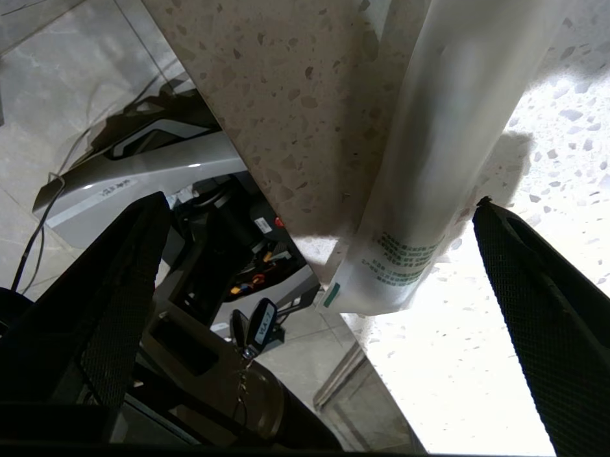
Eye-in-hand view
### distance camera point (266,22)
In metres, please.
0.103 m

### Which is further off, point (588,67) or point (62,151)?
point (62,151)

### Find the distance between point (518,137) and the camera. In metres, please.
0.122 m

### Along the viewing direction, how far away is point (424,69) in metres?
0.105 m

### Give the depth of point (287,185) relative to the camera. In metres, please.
0.132 m

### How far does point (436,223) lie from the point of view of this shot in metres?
0.122 m

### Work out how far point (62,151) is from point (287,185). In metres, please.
1.125 m

